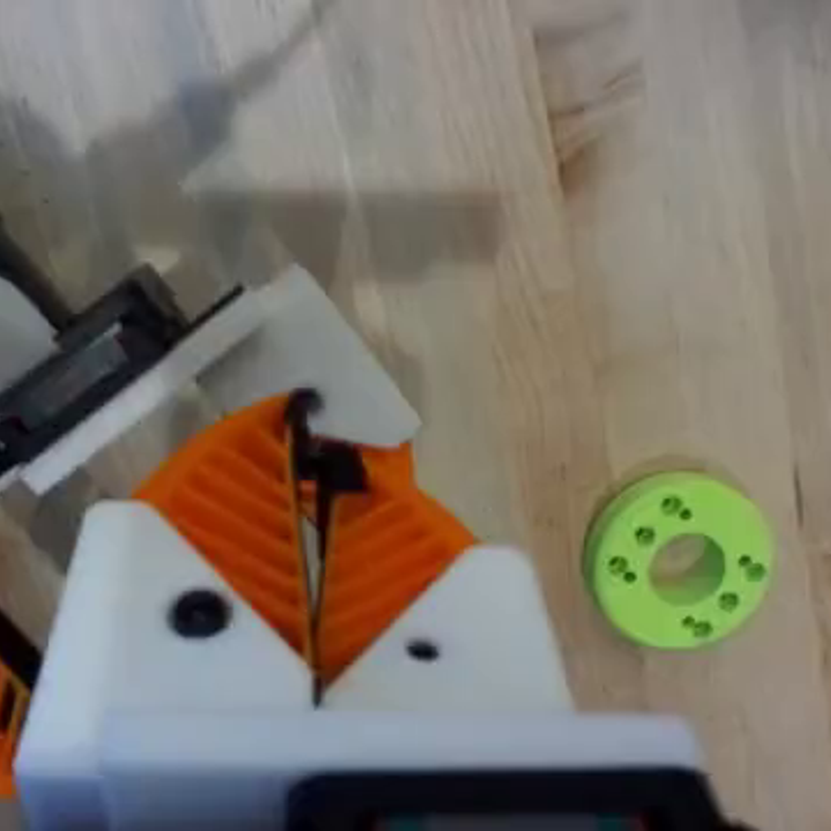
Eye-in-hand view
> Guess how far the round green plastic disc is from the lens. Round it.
17 inches
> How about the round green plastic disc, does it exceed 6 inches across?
no
